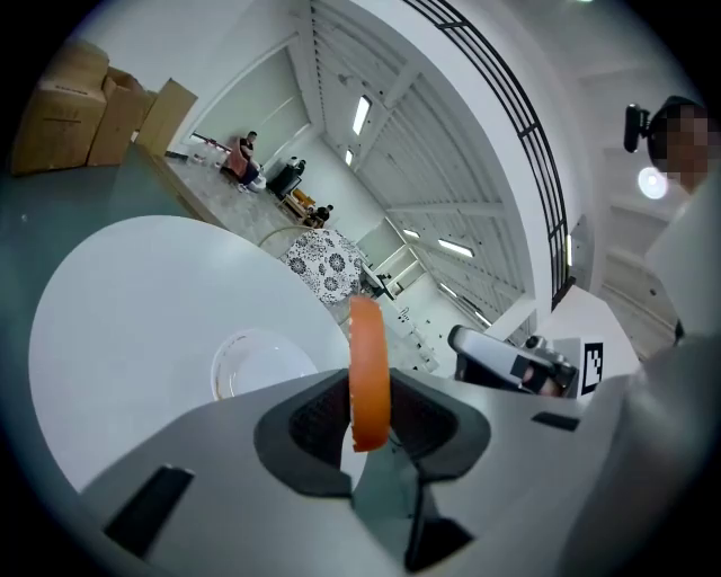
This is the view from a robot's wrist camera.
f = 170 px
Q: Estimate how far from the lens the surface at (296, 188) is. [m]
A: Roughly 5.02 meters.
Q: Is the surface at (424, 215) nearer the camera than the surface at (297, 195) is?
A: Yes
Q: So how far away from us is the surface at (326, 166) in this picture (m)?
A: It's about 4.88 meters away.
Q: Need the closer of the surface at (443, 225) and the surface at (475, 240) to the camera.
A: The surface at (475, 240) sits closer.
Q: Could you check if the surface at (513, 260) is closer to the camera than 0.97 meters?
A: No
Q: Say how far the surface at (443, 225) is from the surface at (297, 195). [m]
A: Best guess: 4.61 meters.
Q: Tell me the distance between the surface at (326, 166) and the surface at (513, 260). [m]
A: It comes to 5.80 meters.
